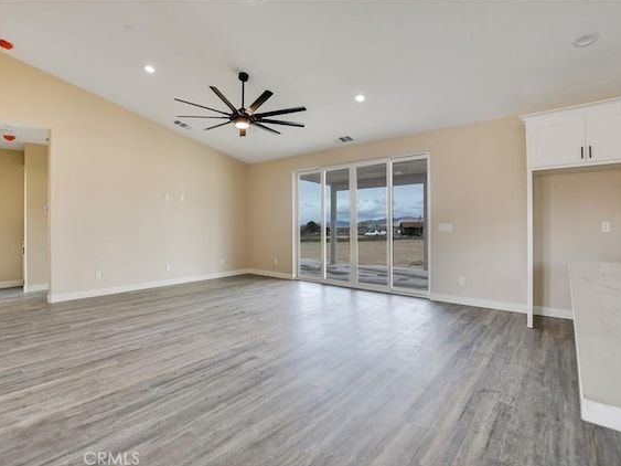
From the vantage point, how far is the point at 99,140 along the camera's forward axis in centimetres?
555

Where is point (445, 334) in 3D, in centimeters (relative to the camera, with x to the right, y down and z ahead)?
(157, 119, 371)

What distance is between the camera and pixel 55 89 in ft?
16.4

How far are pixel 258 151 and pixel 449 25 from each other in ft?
16.4

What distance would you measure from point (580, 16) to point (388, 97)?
2094mm

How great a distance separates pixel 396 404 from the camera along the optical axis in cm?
224

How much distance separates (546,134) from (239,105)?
437 centimetres

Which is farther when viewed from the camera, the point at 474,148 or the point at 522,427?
the point at 474,148

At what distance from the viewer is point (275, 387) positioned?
96.7 inches

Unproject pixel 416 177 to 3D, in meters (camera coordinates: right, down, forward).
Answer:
(1.95, -1.03, 5.82)

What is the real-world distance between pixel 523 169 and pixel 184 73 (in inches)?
202

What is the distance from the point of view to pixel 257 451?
69.3 inches

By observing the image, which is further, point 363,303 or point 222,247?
point 222,247

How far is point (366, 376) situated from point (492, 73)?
369 centimetres

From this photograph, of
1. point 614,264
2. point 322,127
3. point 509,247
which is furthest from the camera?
point 322,127

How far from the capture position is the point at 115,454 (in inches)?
66.9

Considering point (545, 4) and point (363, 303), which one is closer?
point (545, 4)

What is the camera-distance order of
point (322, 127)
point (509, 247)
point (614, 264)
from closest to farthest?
point (614, 264)
point (509, 247)
point (322, 127)

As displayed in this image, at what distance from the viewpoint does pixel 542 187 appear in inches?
178

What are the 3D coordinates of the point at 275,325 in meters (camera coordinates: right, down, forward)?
(-0.46, 1.19, 3.98)

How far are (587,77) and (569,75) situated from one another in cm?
22

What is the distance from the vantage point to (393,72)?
391 centimetres

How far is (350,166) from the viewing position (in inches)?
257
